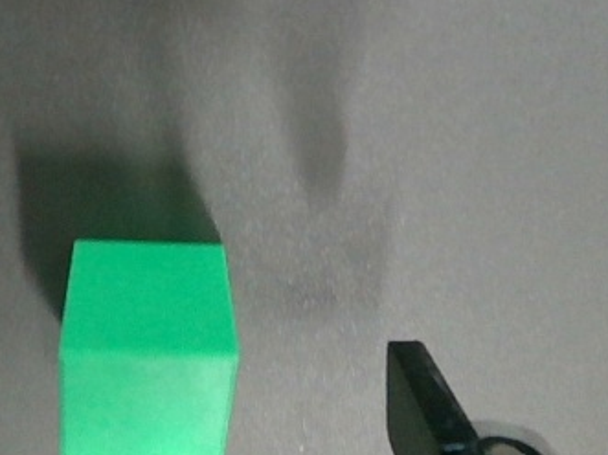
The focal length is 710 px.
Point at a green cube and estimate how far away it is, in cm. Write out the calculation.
Pixel: (149, 325)
Edge pixels: (59, 355), (237, 355)
Span in pixels = 237 - 59 = 178 px
Physical span ≈ 3.4 cm
Distance from the camera = focal length · physical span / span in pixels = 710 · 3.4 / 178 = 13.6 cm
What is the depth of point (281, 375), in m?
0.18
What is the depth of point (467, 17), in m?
0.14
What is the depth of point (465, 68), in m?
0.15
